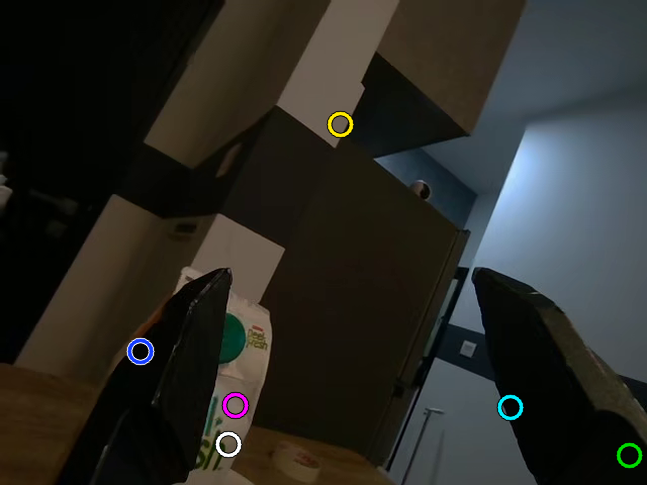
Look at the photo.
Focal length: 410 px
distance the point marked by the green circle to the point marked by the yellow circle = 34.2 inches.
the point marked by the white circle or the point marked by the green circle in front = The point marked by the green circle.
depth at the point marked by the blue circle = 2.9 inches.
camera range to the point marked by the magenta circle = 8.7 inches.
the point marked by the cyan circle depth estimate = 3.2 inches.
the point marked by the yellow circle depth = 34.8 inches.
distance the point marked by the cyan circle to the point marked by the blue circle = 2.8 inches.
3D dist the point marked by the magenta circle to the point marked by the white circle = 0.8 inches.
